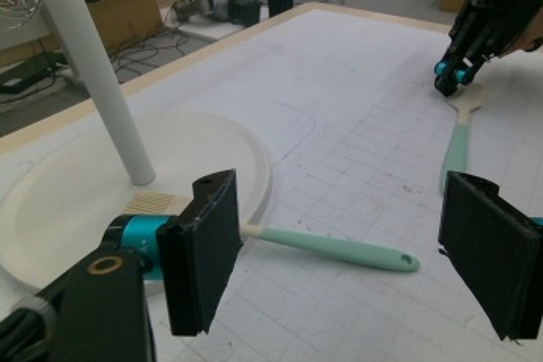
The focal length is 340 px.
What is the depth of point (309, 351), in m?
0.189
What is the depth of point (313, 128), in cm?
35.1
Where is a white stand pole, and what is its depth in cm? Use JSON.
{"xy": [66, 8], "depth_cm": 18.6}
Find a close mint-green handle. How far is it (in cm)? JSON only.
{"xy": [372, 255], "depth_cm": 22.6}
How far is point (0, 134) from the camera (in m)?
1.479
